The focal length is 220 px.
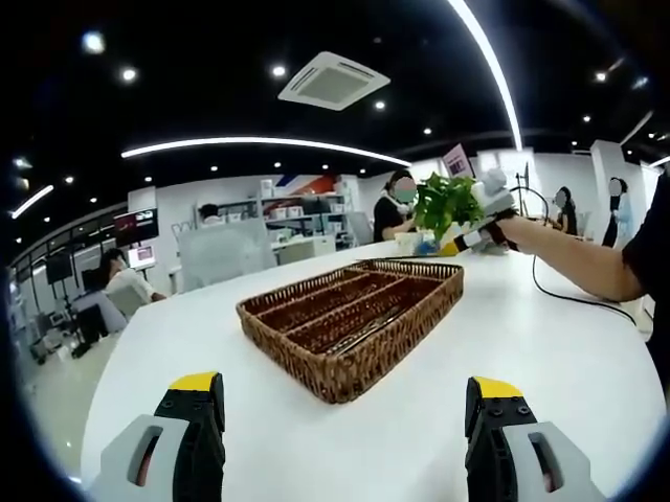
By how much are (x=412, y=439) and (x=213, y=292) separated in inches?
29.11

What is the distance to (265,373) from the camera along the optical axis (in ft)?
0.75

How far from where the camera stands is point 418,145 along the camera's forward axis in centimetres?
414.6

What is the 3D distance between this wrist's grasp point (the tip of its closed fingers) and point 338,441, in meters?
0.07

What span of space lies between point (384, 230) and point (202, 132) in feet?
10.58

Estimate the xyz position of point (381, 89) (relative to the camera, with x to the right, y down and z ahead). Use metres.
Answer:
(0.451, -2.487, 2.224)

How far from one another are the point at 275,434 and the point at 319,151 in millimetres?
5428

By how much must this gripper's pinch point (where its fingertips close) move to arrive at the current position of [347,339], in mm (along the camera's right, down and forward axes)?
(1, 39, 163)

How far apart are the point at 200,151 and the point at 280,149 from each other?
1723 millimetres

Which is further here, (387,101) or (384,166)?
(384,166)

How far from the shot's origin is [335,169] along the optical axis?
18.173 ft

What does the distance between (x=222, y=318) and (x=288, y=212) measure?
503.5cm

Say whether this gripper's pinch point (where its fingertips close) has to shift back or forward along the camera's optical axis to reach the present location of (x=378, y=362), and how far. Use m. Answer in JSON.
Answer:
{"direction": "forward", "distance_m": 0.079}

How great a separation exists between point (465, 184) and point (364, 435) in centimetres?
76.7

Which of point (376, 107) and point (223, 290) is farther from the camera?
point (376, 107)

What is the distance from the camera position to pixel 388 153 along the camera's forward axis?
4658 mm

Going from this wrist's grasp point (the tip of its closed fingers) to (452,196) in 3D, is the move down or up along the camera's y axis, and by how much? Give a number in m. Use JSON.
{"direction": "up", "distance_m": 0.313}

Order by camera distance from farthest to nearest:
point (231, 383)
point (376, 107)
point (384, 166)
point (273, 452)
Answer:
point (384, 166) > point (376, 107) > point (231, 383) > point (273, 452)

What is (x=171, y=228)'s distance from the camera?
365.9cm

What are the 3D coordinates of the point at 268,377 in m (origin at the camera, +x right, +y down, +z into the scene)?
(-0.091, 0.119, 0.222)

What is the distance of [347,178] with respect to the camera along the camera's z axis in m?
5.66

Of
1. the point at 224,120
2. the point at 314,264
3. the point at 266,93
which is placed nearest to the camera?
the point at 314,264

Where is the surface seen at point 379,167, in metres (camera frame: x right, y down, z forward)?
(0.835, -2.807, 5.441)

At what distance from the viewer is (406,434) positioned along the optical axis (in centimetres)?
12.7

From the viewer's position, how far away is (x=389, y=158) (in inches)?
188.57

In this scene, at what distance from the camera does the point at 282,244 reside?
3.19m

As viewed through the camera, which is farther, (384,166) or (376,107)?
(384,166)
